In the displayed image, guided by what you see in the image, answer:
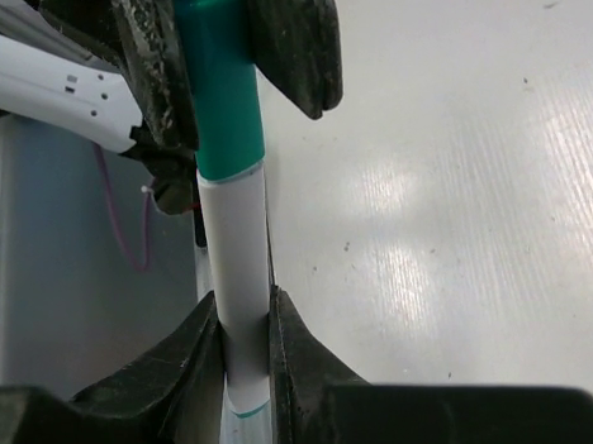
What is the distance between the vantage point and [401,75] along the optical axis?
1.695 feet

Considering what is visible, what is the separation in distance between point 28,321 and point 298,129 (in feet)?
1.636

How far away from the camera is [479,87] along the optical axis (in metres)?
0.475

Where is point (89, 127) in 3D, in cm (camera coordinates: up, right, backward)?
(8.4, -18.4, -43.3)

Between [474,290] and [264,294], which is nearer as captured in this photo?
[264,294]

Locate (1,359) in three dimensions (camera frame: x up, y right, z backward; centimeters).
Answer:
(-21.2, -45.3, -72.7)

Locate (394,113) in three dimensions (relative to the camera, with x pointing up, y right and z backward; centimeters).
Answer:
(10.9, 9.8, -51.0)

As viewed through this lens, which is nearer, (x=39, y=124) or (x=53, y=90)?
(x=53, y=90)

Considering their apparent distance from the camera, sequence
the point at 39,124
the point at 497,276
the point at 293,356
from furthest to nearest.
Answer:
the point at 39,124 → the point at 497,276 → the point at 293,356

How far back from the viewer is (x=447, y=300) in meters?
0.443

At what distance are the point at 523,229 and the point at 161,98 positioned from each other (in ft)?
1.383

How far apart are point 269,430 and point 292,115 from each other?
1.116 feet

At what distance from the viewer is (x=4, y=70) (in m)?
0.382

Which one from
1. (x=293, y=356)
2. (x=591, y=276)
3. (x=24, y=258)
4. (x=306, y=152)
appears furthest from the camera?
(x=24, y=258)

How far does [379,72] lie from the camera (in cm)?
52.9

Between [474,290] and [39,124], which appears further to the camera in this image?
[39,124]

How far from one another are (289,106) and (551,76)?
0.264 meters

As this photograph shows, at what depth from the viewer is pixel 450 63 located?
0.494 meters

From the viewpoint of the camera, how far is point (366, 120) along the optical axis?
52.3 cm

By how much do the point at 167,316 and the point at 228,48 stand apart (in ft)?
1.791

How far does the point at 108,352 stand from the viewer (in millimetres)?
622

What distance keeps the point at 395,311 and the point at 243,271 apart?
0.368m

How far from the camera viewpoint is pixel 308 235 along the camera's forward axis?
1.720ft
